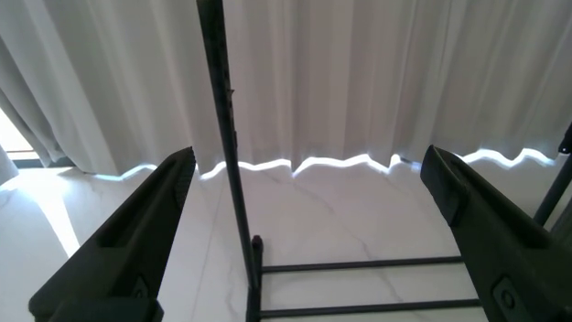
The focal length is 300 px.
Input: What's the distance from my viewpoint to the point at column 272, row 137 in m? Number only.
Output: 1.34
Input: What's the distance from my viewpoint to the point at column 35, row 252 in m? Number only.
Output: 0.99
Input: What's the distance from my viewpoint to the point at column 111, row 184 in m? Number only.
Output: 1.30
